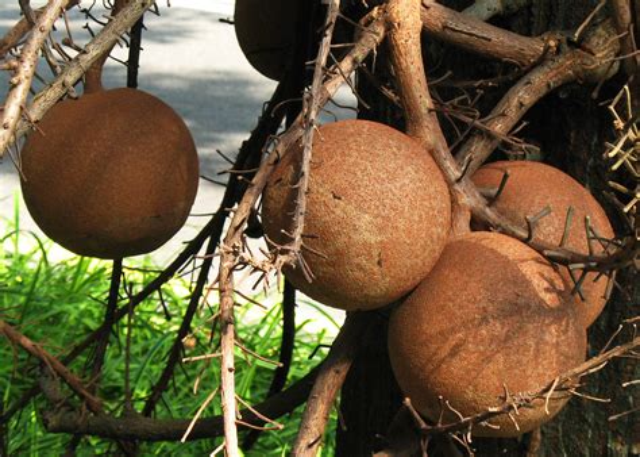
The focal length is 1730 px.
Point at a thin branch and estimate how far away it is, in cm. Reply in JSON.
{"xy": [177, 426], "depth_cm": 189.0}
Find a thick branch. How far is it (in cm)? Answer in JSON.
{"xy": [517, 107], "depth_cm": 160.7}
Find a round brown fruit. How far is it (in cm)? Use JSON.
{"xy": [486, 333], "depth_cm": 144.6}
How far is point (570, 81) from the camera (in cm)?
165.0
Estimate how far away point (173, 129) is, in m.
1.683
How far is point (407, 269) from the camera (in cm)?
143.2
